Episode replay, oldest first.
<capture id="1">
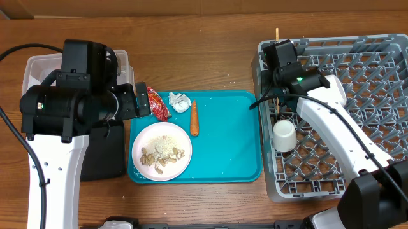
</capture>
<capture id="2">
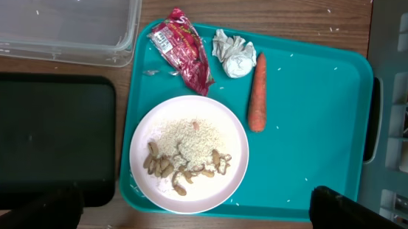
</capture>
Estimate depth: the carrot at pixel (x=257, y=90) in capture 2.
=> 15.3 in.
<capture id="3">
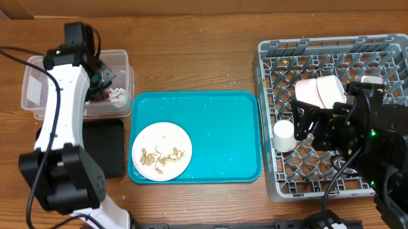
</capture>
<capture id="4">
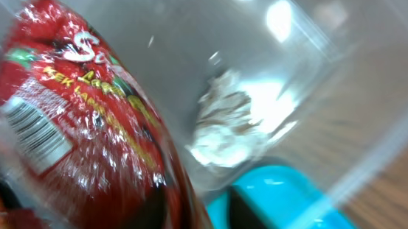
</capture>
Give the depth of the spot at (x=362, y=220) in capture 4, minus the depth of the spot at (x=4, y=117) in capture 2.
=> -3.0 in.
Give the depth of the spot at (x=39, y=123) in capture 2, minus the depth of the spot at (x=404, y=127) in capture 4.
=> 3.8 in.
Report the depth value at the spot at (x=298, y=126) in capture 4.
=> 9.6 in.
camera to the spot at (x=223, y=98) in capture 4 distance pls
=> 9.1 in.
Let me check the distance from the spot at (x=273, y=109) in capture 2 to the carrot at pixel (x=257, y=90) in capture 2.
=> 2.0 in.
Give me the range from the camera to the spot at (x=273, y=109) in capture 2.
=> 16.3 in.
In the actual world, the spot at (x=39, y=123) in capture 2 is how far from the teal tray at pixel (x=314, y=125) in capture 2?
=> 17.7 in.
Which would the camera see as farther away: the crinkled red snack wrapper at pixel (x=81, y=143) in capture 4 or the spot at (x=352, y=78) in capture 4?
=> The spot at (x=352, y=78) in capture 4.
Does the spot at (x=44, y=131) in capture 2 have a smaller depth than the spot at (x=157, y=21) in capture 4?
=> Nope.
